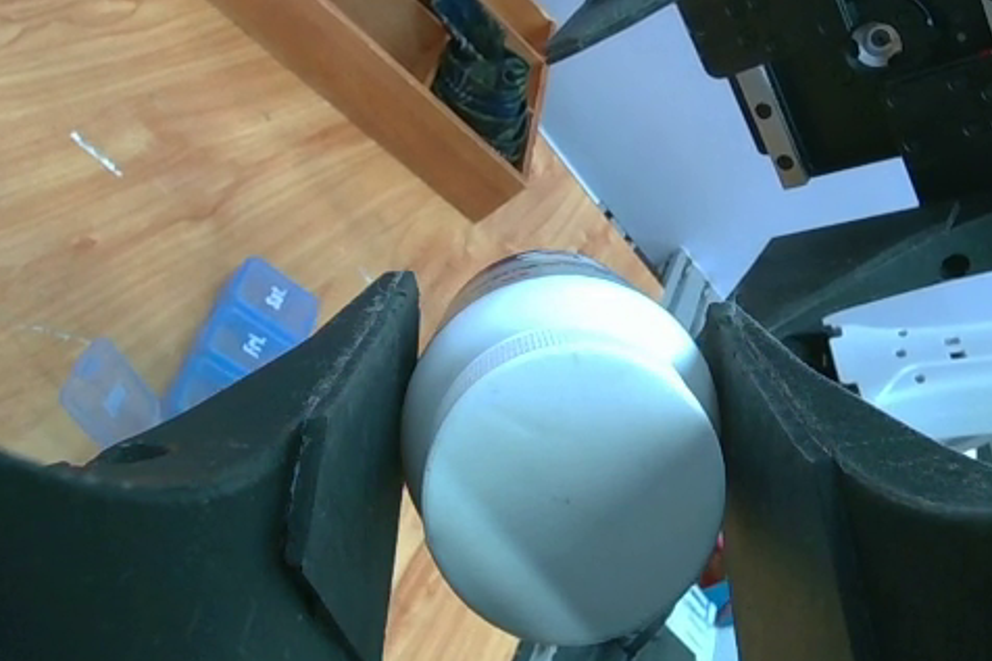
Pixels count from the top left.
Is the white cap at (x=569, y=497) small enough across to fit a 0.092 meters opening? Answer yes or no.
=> yes
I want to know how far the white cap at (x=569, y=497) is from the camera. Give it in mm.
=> 100
